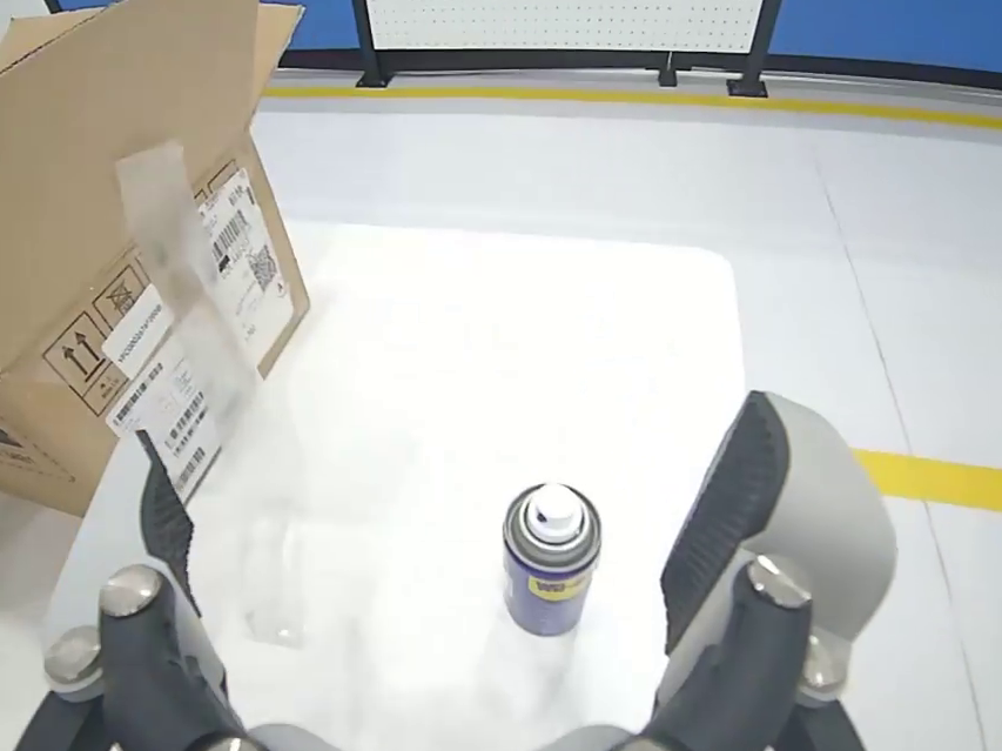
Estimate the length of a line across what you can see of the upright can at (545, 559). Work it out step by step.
Real span ≈ 4.4 cm
Endpoints: (503, 559), (598, 559)
Apparent span = 598 − 503 = 95 px
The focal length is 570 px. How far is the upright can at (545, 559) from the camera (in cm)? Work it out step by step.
Depth = focal length × real span / apparent span = 570 × 4.4 / 95 = 26.4 cm
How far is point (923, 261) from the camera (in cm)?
142.4
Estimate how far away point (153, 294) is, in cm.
32.0
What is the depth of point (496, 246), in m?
0.52
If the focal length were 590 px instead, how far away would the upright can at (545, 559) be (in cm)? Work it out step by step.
Depth = focal length × real span / apparent span = 590 × 4.4 / 95 = 27.3 cm
